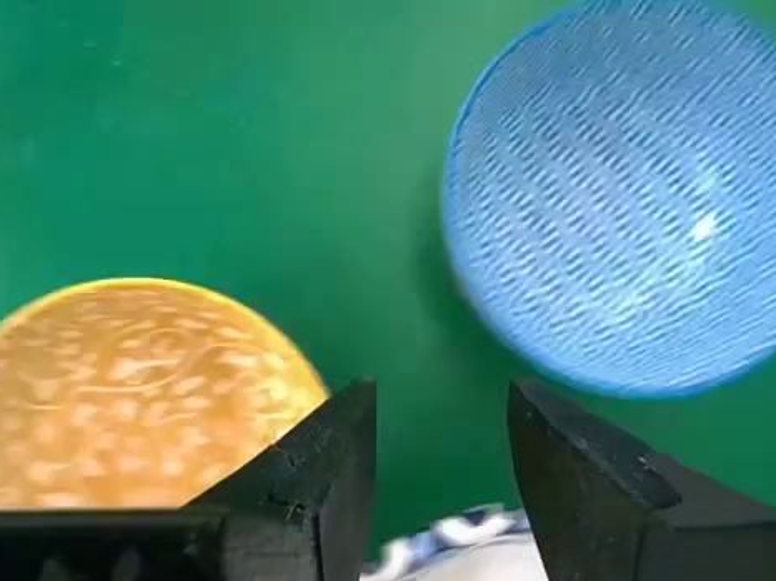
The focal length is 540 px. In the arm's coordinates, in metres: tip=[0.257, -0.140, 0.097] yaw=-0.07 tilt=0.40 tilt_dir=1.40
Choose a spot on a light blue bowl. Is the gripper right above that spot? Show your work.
Light blue bowl: at (646, 215)
Where the gripper would land: (409, 367)
Error right in the image ≈ 0.083 m
Error up in the image ≈ 0.055 m
Image right, in the arm's axes = (cos(yaw), sin(yaw)) = (cos(-0.07), sin(-0.07)) = (0.998, -0.070)
Image up, in the arm's axes = (-sin(yaw), cos(yaw)) = (0.070, 0.998)
Move = error right × image right + error up × image up = 0.083 × (0.998, -0.070) + 0.055 × (0.070, 0.998) = (0.087, 0.049) m
Target = tip + move = (0.257, -0.140) + (0.087, 0.049) = (0.344, -0.091) m
Length of the move = √(0.087² + 0.049²) = 0.100 m
Lined up (within 0.02 m)? 0.100 ≥ 0.02, so no
